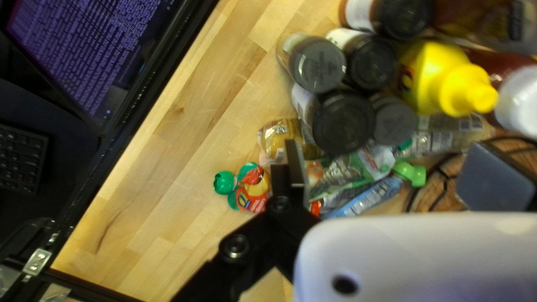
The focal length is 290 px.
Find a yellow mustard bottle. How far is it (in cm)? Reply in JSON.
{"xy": [444, 83], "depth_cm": 22.8}
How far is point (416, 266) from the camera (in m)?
0.072
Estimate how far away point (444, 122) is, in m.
0.365
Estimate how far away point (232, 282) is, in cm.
9.2
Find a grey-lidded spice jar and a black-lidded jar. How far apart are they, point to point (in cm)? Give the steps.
Grey-lidded spice jar: at (312, 59), depth ~ 23.1 cm
Black-lidded jar: at (368, 49), depth ~ 23.8 cm
Gap in the image plane ~ 4.8 cm
Depth gap = 23.8 - 23.1 = 0.7 cm
Distance = sqrt(gap in the image plane**2 + depth gap**2) = sqrt(4.8**2 + 0.7**2) = 4.9 cm
